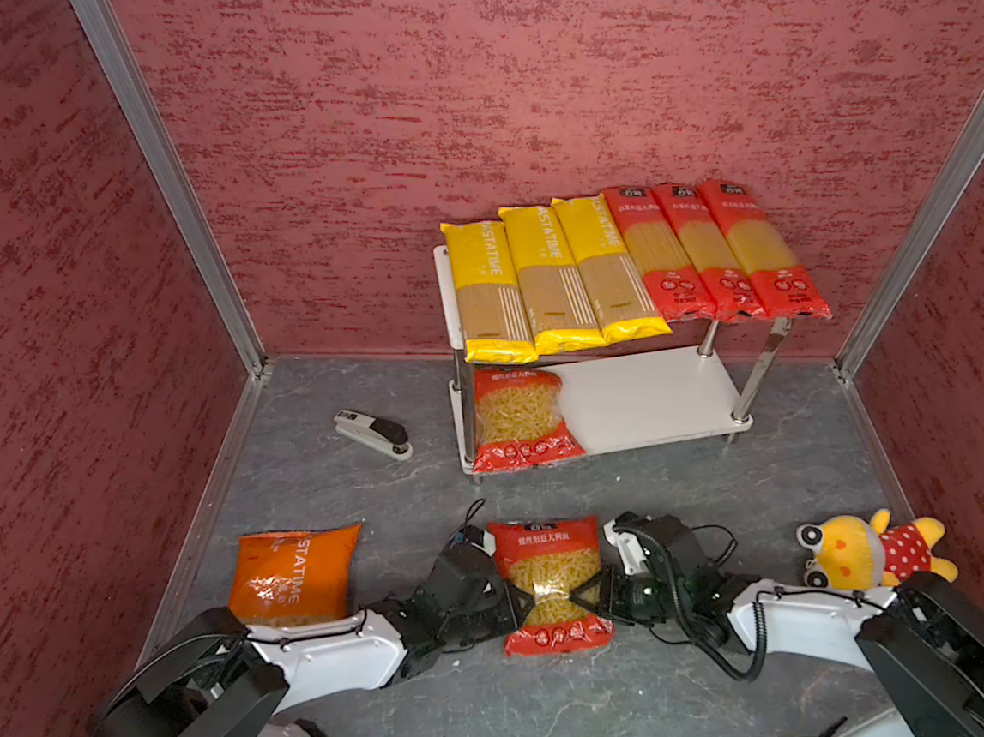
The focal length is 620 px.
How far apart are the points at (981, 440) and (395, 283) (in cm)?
97.1
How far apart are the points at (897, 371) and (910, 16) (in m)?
0.573
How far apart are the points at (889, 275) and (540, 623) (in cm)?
85.2
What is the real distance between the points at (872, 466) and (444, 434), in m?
0.757
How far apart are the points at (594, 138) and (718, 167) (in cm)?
20.0
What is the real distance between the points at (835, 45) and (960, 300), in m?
0.433
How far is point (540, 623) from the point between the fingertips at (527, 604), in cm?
4.1
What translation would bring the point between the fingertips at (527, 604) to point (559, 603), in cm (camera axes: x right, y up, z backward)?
4.6, 0.3, 0.7
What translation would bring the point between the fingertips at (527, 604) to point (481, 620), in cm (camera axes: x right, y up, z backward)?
-5.6, 1.6, 12.0
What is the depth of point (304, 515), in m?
1.015
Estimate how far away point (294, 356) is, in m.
1.246
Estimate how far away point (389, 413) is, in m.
1.152
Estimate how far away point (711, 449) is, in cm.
111.2
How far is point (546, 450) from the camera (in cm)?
96.6
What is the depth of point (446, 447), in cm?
109.4
